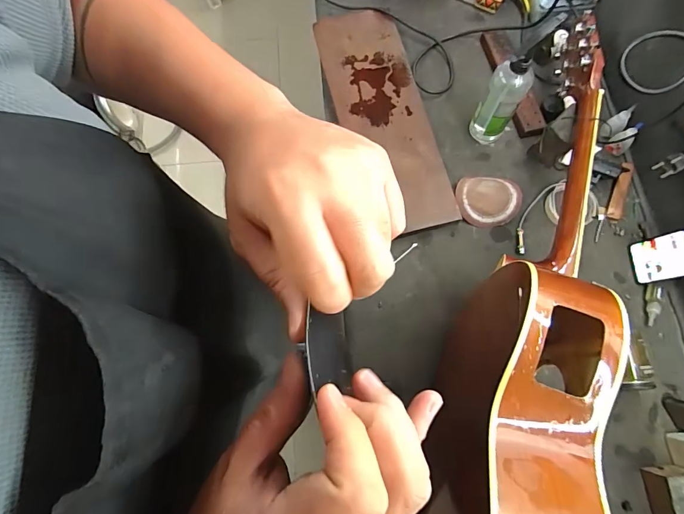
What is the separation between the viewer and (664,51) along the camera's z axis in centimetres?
66.6

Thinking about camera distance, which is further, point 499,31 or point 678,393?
point 499,31

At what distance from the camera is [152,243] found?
9.47 inches

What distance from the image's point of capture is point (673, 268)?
62.8 centimetres

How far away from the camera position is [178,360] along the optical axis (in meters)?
0.204

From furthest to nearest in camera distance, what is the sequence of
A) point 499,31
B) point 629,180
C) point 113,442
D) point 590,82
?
point 499,31
point 629,180
point 590,82
point 113,442

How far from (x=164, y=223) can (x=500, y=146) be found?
0.700 metres

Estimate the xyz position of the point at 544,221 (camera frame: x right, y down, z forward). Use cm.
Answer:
(38.2, -6.8, 71.4)

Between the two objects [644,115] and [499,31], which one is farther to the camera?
[499,31]

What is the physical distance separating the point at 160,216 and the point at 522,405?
0.360 meters

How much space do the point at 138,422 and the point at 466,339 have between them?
57.2 cm

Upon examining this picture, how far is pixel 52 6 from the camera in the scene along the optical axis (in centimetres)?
25.1

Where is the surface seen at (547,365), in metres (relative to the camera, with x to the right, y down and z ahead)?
(0.271, 0.143, 0.501)

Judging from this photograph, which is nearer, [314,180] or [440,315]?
[314,180]

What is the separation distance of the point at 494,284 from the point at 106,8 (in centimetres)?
61.6

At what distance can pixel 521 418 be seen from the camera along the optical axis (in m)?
0.363

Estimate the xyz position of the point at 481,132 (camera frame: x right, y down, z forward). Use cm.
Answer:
(27.8, -24.7, 75.3)

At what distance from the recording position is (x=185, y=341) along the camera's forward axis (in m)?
0.216

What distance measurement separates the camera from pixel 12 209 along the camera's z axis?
0.551 feet

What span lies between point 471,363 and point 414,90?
54.1cm

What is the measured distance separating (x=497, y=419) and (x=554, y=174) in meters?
0.569

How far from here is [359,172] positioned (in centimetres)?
19.6

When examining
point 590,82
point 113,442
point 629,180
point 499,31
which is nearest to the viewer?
point 113,442
